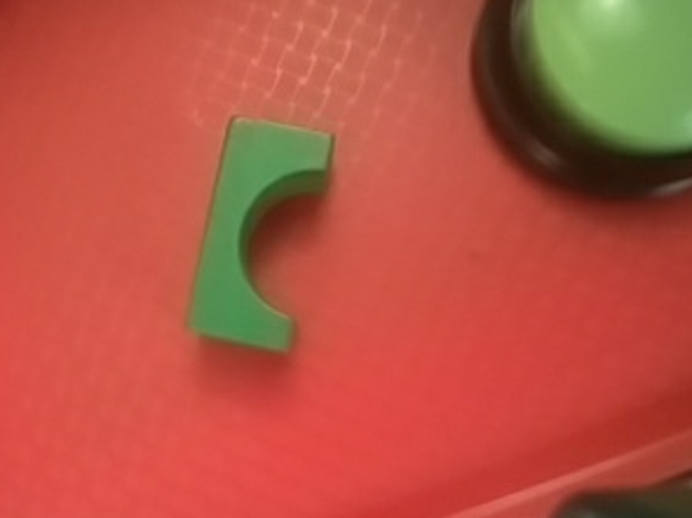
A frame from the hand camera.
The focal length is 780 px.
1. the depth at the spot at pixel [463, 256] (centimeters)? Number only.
23.6
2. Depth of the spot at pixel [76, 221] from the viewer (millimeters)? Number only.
235
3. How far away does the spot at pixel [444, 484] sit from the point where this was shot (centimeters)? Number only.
22.6
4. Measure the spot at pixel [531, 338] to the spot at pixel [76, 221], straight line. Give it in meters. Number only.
0.142
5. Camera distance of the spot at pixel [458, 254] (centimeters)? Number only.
23.6
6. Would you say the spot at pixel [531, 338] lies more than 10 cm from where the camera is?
Yes.
